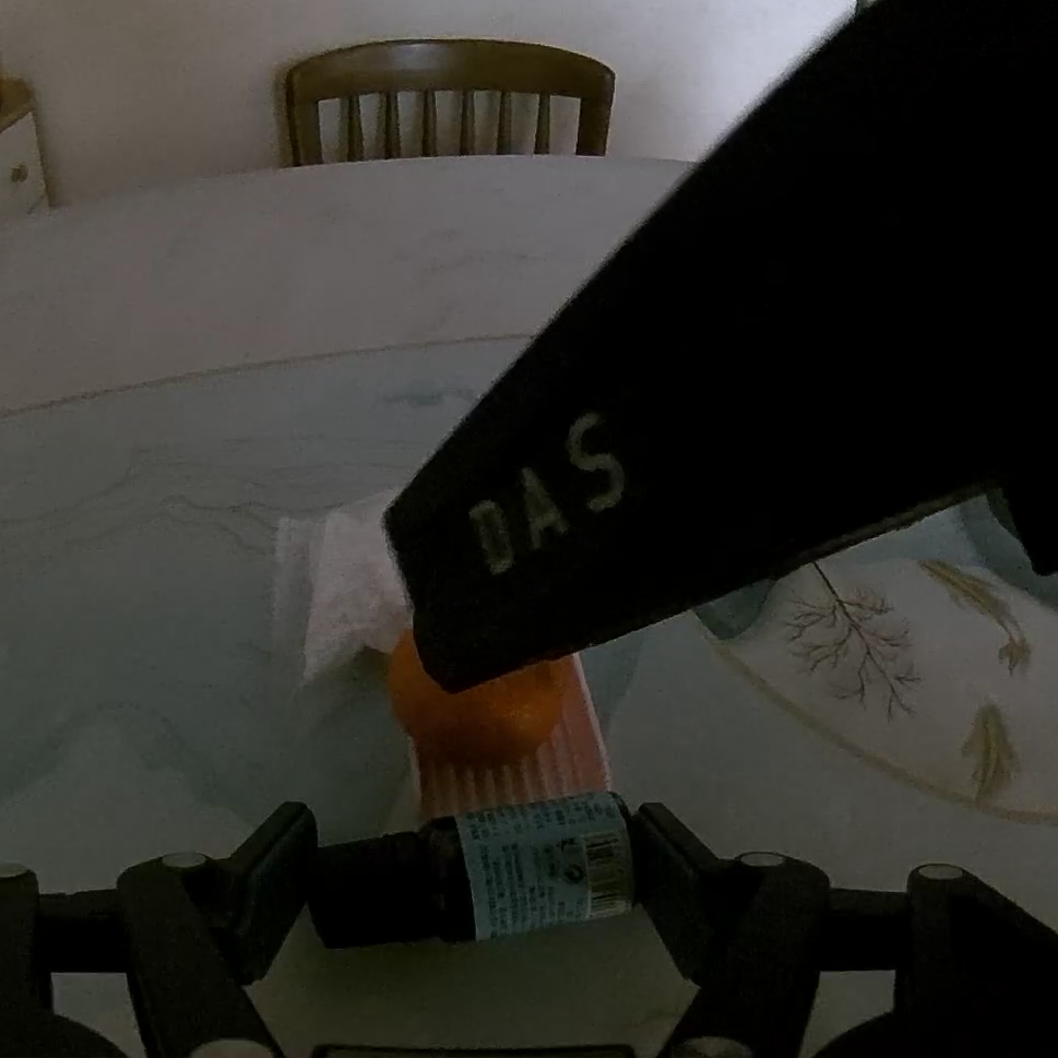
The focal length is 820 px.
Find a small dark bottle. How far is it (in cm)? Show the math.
Position in the image: (514, 869)
Opposite edges: (460, 815), (482, 939)
Span in pixels = √((482 − 460)² + (939 − 815)²) = 126 px
Physical span ≈ 2.3 cm
Depth = focal length × physical span / span in pixels = 820 × 2.3 / 126 = 15.0 cm
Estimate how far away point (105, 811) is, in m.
0.173
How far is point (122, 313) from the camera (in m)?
0.354
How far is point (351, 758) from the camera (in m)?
0.186
